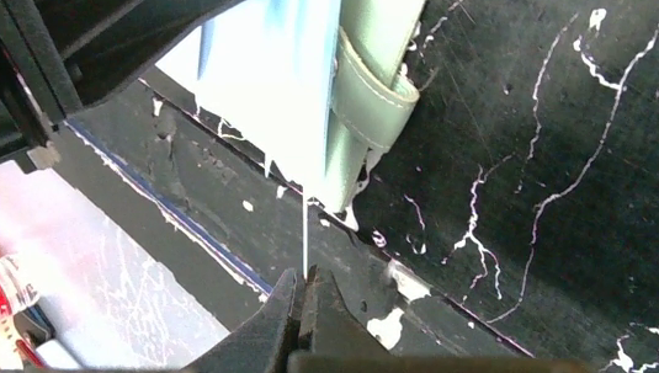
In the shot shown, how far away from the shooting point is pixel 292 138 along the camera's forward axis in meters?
0.198

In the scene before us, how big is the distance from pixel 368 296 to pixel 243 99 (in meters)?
0.094

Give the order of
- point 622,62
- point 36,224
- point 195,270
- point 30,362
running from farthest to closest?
point 30,362, point 36,224, point 195,270, point 622,62

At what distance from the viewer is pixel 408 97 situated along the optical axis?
163 mm

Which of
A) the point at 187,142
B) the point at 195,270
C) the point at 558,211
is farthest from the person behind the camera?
the point at 195,270

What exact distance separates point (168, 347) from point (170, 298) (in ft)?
0.209

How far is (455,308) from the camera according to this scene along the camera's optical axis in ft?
0.625

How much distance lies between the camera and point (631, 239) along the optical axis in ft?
0.456

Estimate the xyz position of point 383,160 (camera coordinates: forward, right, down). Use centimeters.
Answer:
(18.8, 1.9, -0.9)

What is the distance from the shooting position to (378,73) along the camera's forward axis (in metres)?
0.169

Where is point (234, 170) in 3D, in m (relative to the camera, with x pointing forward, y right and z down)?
(0.255, -0.045, -0.007)

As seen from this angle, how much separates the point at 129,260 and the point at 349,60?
27.6 centimetres

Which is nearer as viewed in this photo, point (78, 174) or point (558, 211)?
point (558, 211)

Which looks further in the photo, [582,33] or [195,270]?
[195,270]

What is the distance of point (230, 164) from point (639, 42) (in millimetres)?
179

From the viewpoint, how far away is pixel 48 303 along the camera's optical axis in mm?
598

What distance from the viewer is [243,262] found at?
28.0 centimetres

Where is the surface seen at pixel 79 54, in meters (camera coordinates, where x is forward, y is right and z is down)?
(0.159, -0.073, -0.038)

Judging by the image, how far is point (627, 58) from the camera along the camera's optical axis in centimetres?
12.6

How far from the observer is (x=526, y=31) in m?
0.140

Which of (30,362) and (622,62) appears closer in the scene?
(622,62)

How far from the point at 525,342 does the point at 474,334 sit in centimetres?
2.0
